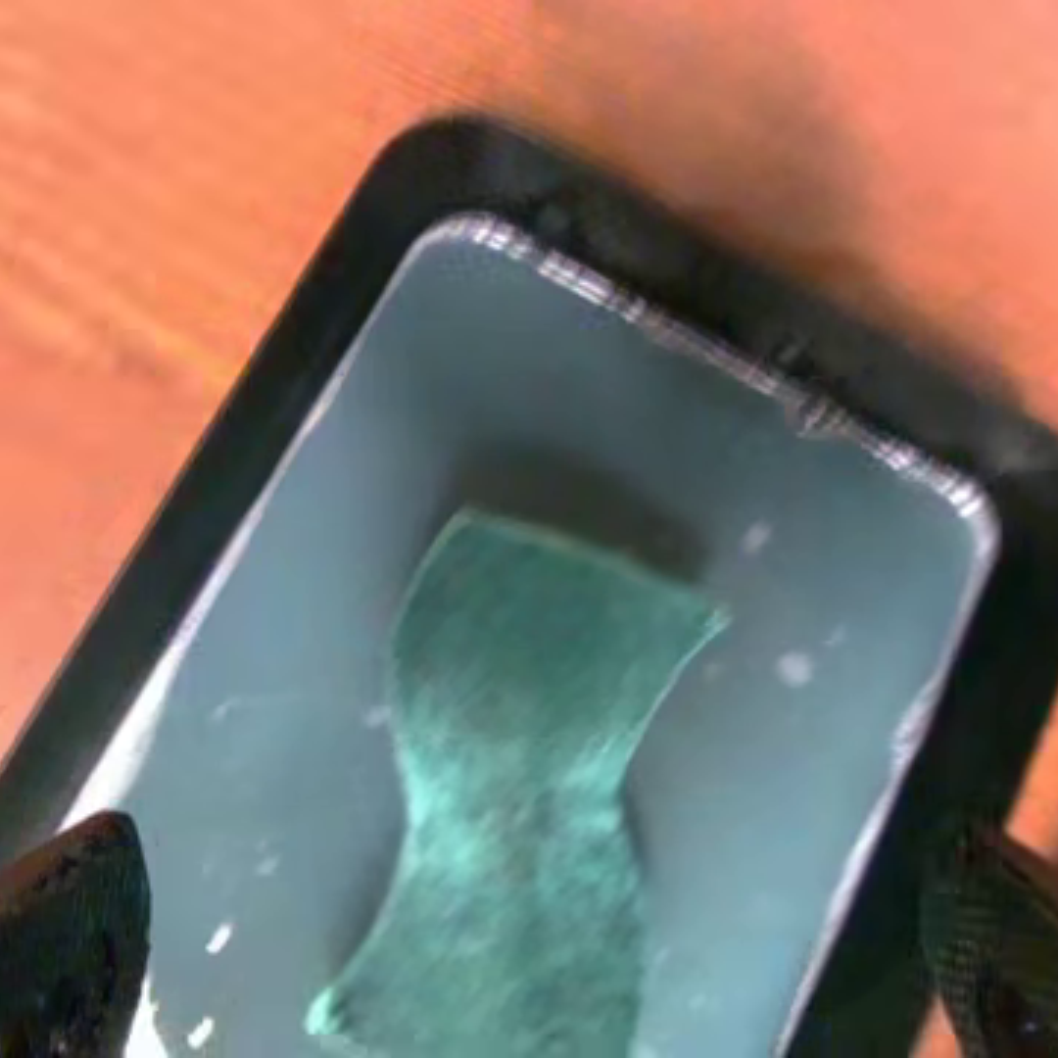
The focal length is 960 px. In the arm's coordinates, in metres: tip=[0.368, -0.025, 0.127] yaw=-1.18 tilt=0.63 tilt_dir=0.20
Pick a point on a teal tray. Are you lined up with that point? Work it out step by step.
Teal tray: pixel (330, 386)
Spot straight below the gripper: (461, 773)
Offset right in the image ~ -0.032 m
Offset up in the image ~ 0.090 m
Image right, in the arm's axes = (cos(yaw), sin(yaw)) = (cos(-1.18), sin(-1.18)) = (0.381, -0.925)
Image up, in the arm's axes = (-sin(yaw), cos(yaw)) = (0.925, 0.381)
Move = offset right * image right + offset up * image up = -0.032 * (0.381, -0.925) + 0.090 * (0.925, 0.381) = (0.071, 0.064) m
New position = tip + move = (0.368, -0.025) + (0.071, 0.064) = (0.439, 0.039) m
Length of the move = sqrt(0.071**2 + 0.064**2) = 0.096 m
Lined up (within 0.02 m)? 0.096 >= 0.02, so no
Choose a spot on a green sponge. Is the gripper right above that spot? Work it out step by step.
Green sponge: pixel (518, 777)
Spot straight below the gripper: (461, 773)
Offset right in the image ~ 0.013 m
Offset up in the image ~ -0.001 m
Image right, in the arm's axes = (cos(yaw), sin(yaw)) = (cos(-1.18), sin(-1.18)) = (0.381, -0.925)
Image up, in the arm's axes = (-sin(yaw), cos(yaw)) = (0.925, 0.381)
Move = offset right * image right + offset up * image up = 0.013 * (0.381, -0.925) + (-0.001) * (0.925, 0.381) = (0.004, -0.012) m
New position = tip + move = (0.368, -0.025) + (0.004, -0.012) = (0.372, -0.037) m
Length of the move = sqrt(0.004**2 + (-0.012)**2) = 0.013 m
Lined up (within 0.02 m)? 0.013 < 0.02, so yes
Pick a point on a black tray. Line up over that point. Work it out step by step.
Black tray: pixel (362, 301)
Spot straight below the gripper: (461, 773)
Offset right in the image ~ -0.025 m
Offset up in the image ~ 0.111 m
Image right, in the arm's axes = (cos(yaw), sin(yaw)) = (cos(-1.18), sin(-1.18)) = (0.381, -0.925)
Image up, in the arm's axes = (-sin(yaw), cos(yaw)) = (0.925, 0.381)
Move = offset right * image right + offset up * image up = -0.025 * (0.381, -0.925) + 0.111 * (0.925, 0.381) = (0.093, 0.065) m
New position = tip + move = (0.368, -0.025) + (0.093, 0.065) = (0.461, 0.040) m
Length of the move = sqrt(0.093**2 + 0.065**2) = 0.113 m
Lined up to begin with (within 0.02 m)? 0.113 >= 0.02, so no
